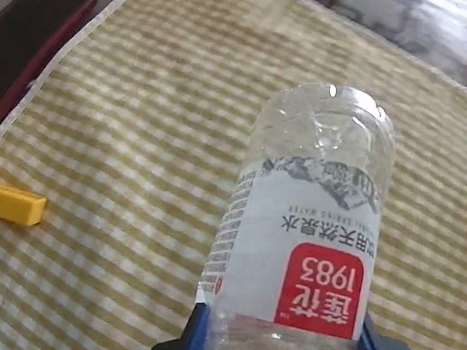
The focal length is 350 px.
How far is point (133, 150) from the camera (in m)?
0.171
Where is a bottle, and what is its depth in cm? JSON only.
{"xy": [284, 282], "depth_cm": 9.7}
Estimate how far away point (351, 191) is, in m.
0.106
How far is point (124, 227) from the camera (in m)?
0.156
